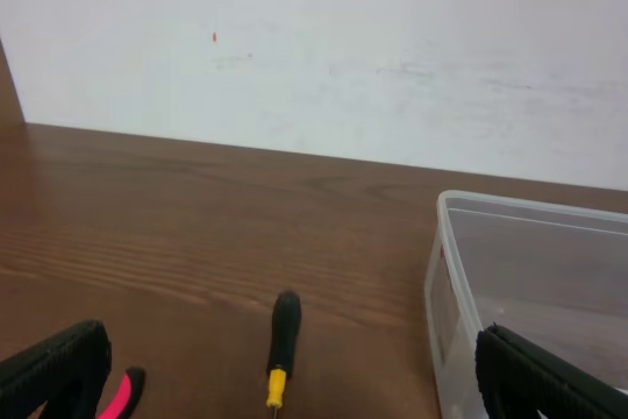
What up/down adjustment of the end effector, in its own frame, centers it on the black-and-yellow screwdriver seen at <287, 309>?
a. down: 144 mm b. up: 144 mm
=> a.
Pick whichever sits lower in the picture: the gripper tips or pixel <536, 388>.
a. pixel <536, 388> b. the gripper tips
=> a.
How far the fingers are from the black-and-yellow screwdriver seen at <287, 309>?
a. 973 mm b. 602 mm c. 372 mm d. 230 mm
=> d.
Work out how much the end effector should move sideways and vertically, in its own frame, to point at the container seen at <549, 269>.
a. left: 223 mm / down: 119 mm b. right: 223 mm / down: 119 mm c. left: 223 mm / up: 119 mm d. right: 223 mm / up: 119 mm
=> b.
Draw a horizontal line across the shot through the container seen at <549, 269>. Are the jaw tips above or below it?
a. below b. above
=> a.
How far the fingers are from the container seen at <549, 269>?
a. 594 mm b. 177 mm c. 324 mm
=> c.
